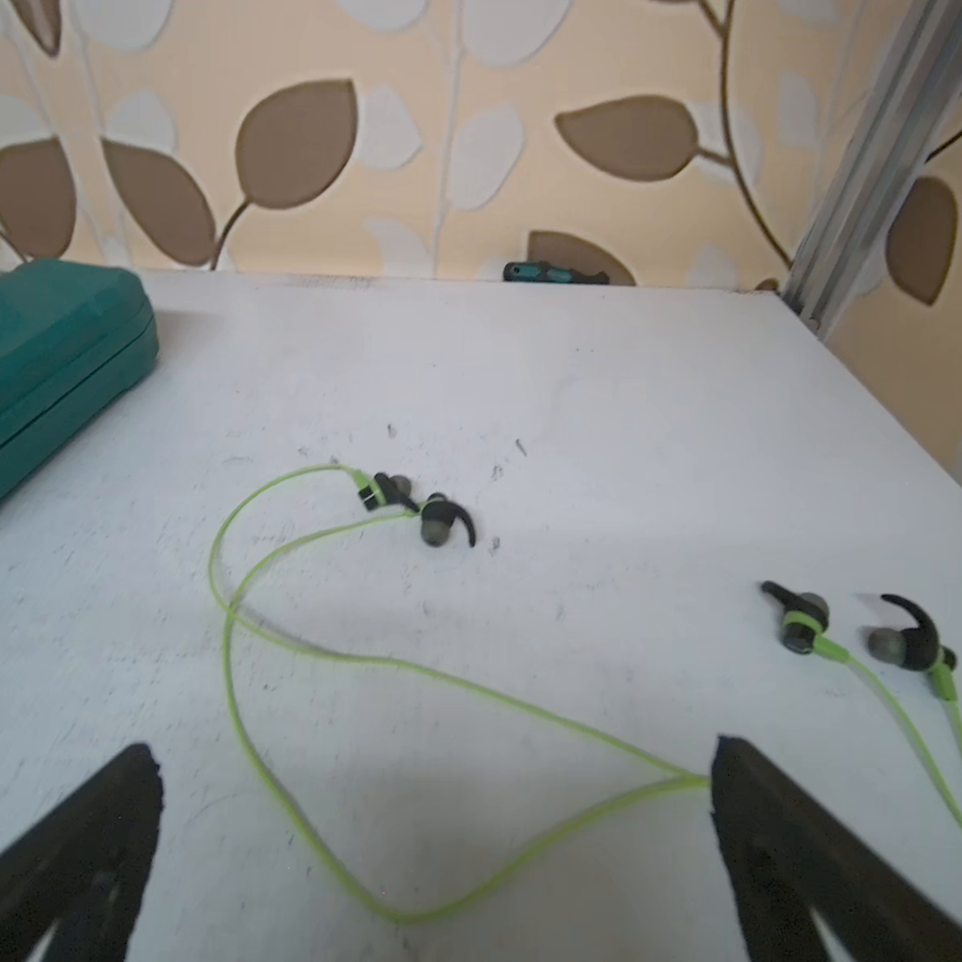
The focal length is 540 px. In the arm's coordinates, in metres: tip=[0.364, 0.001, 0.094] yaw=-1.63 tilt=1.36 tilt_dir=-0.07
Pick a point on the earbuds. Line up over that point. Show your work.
Earbuds: pixel (439, 522)
Where the gripper would land: (420, 927)
Error right in the picture ≈ 0.007 m
Error up in the picture ≈ 0.134 m
Picture right, in the arm's axes = (cos(yaw), sin(yaw)) = (cos(-1.63), sin(-1.63)) = (-0.059, -0.998)
Picture up, in the arm's axes = (-sin(yaw), cos(yaw)) = (0.998, -0.059)
Move = error right · picture right + error up · picture up = 0.007 · (-0.059, -0.998) + 0.134 · (0.998, -0.059) = (0.133, -0.015) m
Goal = tip + move = (0.364, 0.001) + (0.133, -0.015) = (0.497, -0.014) m
Distance to move = √(0.133² + (-0.015)²) = 0.134 m
Lined up to begin with (within 0.02 m)? 0.134 ≥ 0.02, so no
